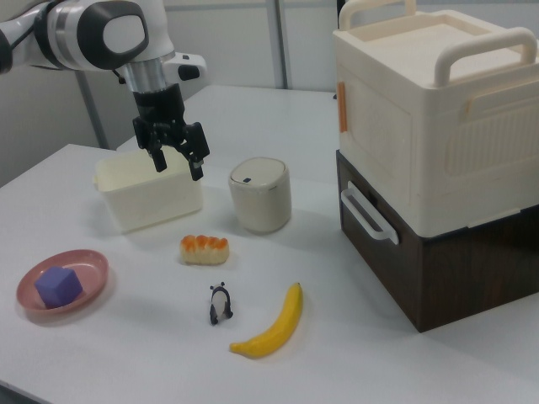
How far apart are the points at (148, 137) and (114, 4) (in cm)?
27.9
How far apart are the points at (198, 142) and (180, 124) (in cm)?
4.4
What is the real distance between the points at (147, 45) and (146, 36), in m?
0.027
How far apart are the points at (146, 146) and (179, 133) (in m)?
0.109
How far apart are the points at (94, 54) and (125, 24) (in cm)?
6.0
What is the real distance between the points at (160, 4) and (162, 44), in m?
0.056
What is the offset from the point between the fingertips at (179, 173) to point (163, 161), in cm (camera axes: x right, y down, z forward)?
-3.3, -2.4, 2.2
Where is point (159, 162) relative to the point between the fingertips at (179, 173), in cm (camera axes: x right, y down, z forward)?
-3.9, -2.2, 1.4
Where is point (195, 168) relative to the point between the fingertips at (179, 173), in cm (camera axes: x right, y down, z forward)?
3.5, -0.6, -4.6
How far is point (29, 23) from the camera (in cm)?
71.3
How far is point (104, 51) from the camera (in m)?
0.683
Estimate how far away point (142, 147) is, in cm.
91.9
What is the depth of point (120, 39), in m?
0.694
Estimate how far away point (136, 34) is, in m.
0.712
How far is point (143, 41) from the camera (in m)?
0.726
